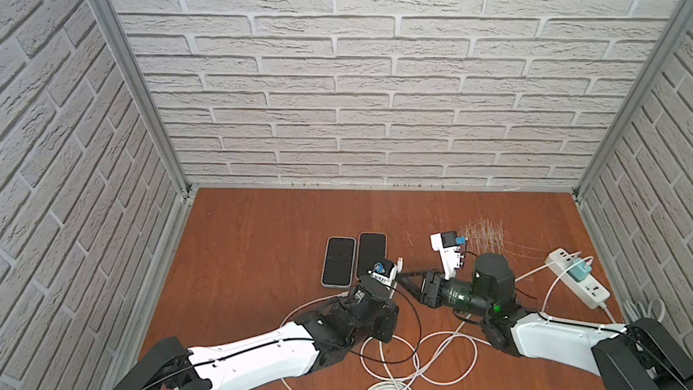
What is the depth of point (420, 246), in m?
1.111
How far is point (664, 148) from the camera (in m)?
0.937
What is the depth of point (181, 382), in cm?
47.9
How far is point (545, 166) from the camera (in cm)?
120.9
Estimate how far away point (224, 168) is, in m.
1.217
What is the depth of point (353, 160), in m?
1.196
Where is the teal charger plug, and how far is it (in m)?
(579, 272), 0.975 m
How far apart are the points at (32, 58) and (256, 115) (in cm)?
47.8
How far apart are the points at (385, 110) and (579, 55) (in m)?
0.460
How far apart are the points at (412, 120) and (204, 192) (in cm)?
63.4
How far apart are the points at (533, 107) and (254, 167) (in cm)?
77.4
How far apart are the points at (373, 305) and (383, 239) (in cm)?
46.4
